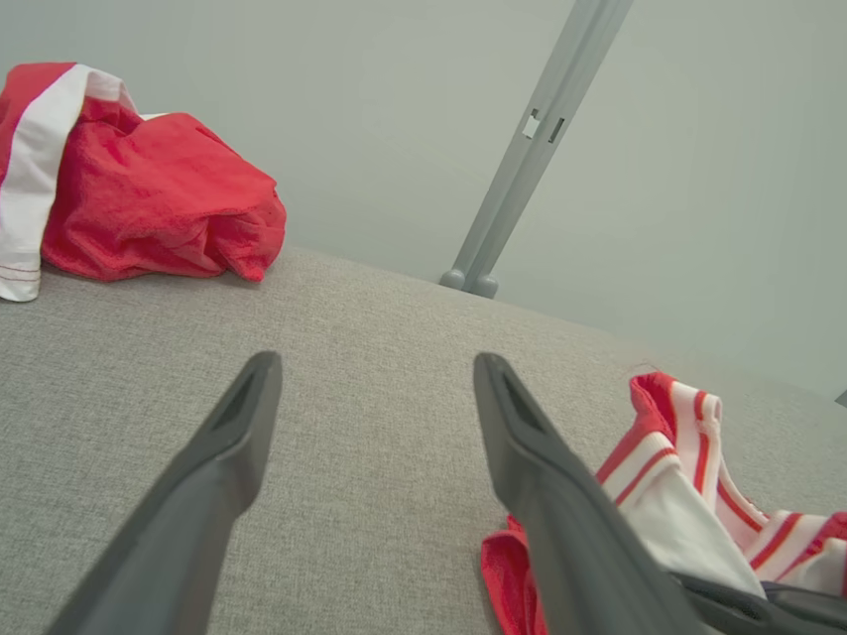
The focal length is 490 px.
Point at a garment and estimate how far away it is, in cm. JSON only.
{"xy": [108, 190], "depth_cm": 27.2}
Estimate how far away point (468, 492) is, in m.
0.25
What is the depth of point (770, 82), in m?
0.62
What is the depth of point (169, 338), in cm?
26.9
